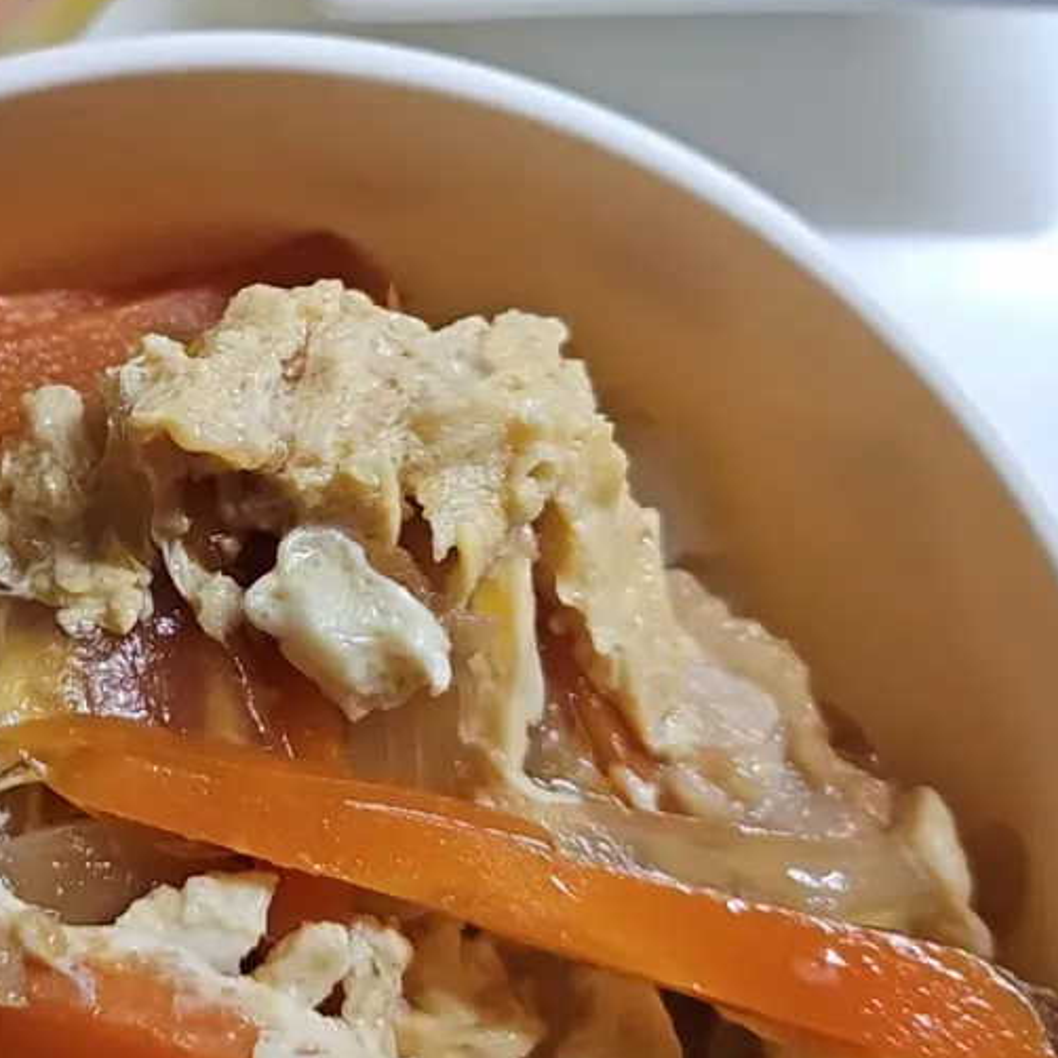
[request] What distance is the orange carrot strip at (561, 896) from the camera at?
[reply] 23.6 centimeters.
